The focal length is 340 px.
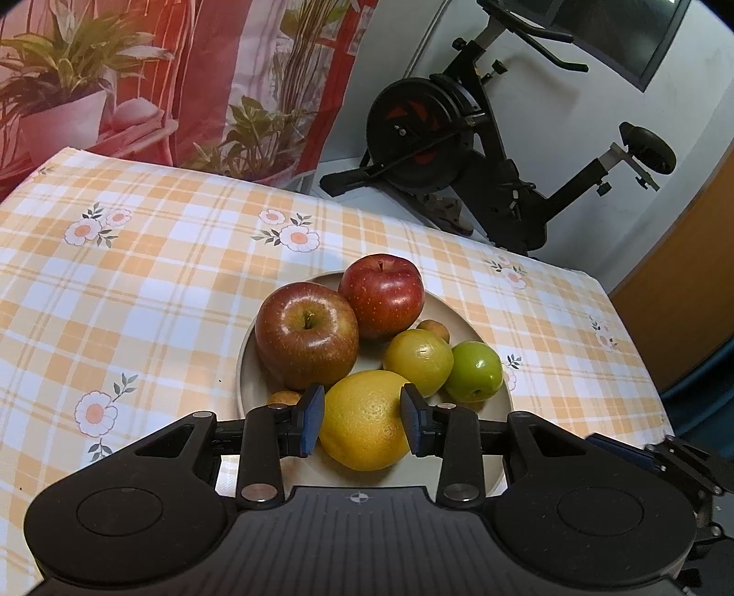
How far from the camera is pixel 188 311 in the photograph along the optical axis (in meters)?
0.230

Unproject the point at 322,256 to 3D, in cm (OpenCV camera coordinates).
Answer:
(-3.4, -5.0, 31.3)

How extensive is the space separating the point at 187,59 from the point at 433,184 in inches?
40.19

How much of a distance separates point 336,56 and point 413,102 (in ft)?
1.793

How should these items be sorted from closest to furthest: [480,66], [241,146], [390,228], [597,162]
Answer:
[390,228], [241,146], [597,162], [480,66]

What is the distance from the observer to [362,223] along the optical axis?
37.0 cm

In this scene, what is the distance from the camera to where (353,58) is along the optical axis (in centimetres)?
71.5

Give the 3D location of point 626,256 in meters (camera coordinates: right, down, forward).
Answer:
(1.028, -0.210, 1.016)

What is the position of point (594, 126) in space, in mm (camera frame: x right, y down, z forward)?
(885, -692, 926)

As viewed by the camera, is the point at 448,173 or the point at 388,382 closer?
the point at 388,382

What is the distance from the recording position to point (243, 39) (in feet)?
1.464

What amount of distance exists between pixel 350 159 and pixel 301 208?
1.299 metres

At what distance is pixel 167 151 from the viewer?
19.80 inches

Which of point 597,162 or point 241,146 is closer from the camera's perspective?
point 241,146

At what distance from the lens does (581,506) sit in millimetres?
48

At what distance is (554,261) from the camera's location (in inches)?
50.30

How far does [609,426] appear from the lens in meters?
0.297

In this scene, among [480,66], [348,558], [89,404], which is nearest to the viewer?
[348,558]

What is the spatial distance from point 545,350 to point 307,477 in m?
0.287

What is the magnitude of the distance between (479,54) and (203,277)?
1.182m

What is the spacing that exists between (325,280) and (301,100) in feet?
2.156

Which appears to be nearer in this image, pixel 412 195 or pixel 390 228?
pixel 390 228

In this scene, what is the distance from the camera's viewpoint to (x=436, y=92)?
1.028m
